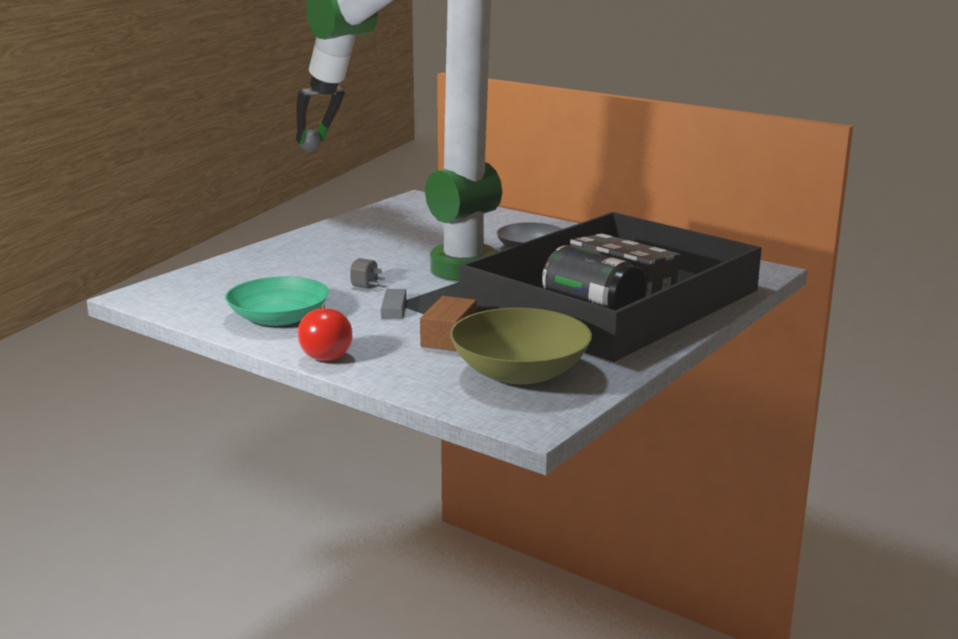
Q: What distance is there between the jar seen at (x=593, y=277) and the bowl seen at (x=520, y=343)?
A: 0.17 m.
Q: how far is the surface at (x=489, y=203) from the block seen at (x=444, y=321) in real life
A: 0.35 m.
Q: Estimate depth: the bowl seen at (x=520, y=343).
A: 1.65 m.
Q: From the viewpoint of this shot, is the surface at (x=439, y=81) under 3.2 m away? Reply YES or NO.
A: YES.
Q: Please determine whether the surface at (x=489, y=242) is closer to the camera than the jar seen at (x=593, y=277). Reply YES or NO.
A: NO.
